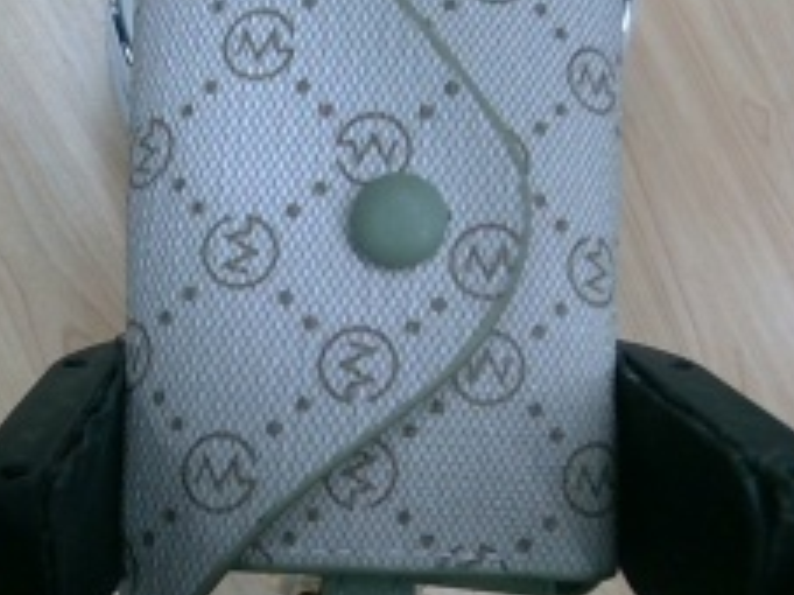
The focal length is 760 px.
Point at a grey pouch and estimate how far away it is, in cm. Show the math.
Location: (376, 99)
Edge pixels: (131, 285), (613, 285)
Apparent size = 613 − 131 = 482 px
Actual size ≈ 5.5 cm
Depth = focal length × actual size ÷ apparent size = 760 × 5.5 ÷ 482 = 8.7 cm
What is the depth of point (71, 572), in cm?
7.3
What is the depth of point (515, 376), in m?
0.085
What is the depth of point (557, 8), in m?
0.086
